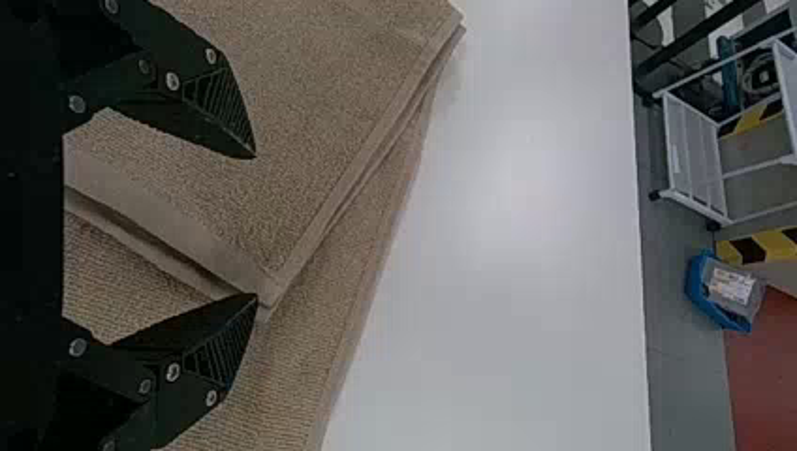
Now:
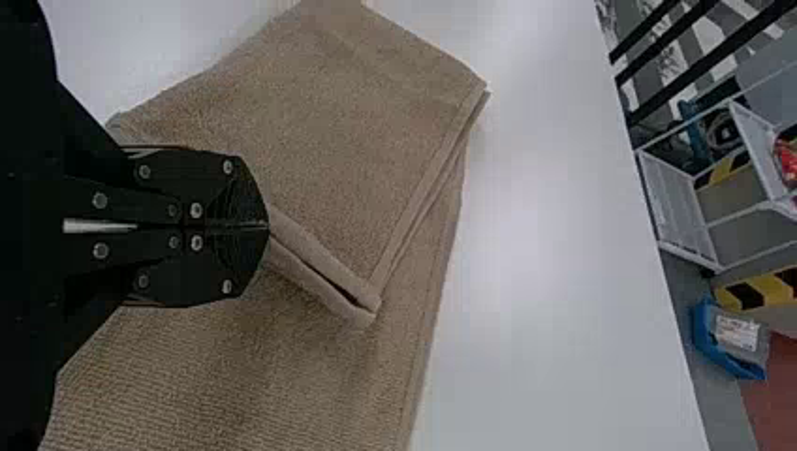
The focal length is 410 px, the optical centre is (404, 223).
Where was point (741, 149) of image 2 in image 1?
[776, 96]
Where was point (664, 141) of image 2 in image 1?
[695, 82]
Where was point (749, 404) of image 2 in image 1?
[729, 353]
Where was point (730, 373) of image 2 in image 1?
[716, 322]
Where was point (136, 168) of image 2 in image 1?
moved
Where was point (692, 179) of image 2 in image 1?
[717, 126]
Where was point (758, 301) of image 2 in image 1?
[759, 256]
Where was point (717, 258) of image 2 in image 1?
[726, 211]
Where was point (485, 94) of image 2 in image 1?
[460, 30]
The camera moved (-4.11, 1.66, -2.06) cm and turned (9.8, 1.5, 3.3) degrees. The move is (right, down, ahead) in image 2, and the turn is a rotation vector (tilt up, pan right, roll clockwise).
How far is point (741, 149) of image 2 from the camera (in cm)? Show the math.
Match in image 1: (776, 96)
Lens distortion: small
Without the rotation = (776, 96) rotated by (-9.8, -1.5, -3.3) degrees = (737, 152)
Shift in x = 737 − 741 = -4 px, too small to triangulate
Depth by eye ≈ 196.4 cm
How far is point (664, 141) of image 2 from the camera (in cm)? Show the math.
Match in image 1: (695, 82)
Lens distortion: small
Without the rotation = (695, 82) rotated by (-9.8, -1.5, -3.3) degrees = (661, 144)
Shift in x = 661 − 664 = -3 px, too small to triangulate
Depth by eye ≈ 227.0 cm
